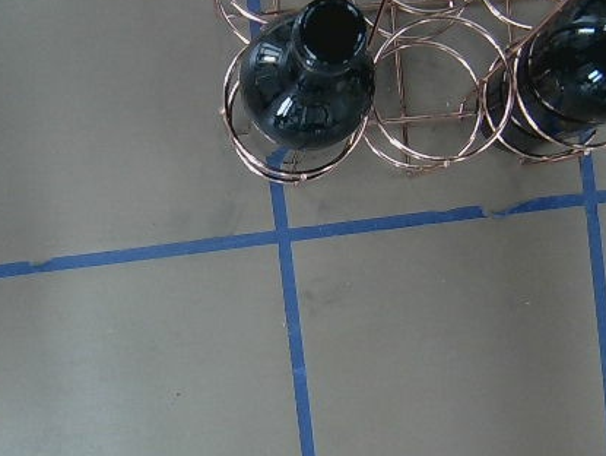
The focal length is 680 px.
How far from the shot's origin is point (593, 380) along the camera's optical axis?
0.528 m

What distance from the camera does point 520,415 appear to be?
523 millimetres

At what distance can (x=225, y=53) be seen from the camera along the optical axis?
20.17 inches

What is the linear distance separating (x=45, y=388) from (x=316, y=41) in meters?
0.365

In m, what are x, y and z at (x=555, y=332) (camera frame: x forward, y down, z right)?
(0.526, 0.081, 0.195)

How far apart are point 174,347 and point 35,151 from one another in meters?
0.178

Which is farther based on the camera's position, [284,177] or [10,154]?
[10,154]

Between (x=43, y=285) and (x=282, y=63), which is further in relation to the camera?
(x=43, y=285)

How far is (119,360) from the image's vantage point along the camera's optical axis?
504 millimetres

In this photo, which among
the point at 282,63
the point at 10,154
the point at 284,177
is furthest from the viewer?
the point at 10,154

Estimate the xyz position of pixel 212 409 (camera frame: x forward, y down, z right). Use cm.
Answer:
(50.8, 13.8, -6.9)

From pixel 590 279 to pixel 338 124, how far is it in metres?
0.289

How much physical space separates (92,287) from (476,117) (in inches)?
12.46

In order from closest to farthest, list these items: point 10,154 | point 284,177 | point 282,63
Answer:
point 282,63 < point 284,177 < point 10,154

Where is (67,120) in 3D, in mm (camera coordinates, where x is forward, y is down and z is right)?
(504, -80, -174)

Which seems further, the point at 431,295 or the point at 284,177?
the point at 431,295

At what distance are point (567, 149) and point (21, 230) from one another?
1.346 feet

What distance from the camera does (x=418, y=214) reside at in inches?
20.48

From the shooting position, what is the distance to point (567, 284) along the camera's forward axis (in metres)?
0.527

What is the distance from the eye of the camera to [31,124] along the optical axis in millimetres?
502

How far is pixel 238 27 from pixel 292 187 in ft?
0.413

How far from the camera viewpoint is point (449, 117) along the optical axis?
0.519 meters

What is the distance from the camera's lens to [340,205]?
0.516 m
